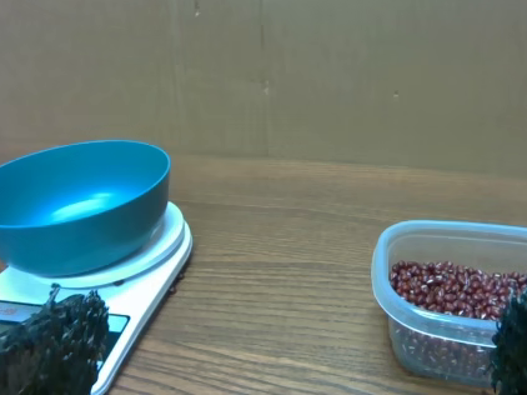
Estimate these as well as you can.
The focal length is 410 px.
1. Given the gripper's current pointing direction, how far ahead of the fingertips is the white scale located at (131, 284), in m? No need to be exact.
0.20 m
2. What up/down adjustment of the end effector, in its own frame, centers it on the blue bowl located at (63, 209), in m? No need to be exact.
down: 0.14 m
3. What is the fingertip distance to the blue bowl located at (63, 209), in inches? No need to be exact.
16 in
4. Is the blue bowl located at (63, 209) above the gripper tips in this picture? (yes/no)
yes
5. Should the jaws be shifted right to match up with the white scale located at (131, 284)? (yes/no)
no
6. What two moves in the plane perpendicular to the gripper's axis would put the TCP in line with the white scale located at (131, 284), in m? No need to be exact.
left: 0.15 m and down: 0.16 m
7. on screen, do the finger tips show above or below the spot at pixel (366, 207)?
below
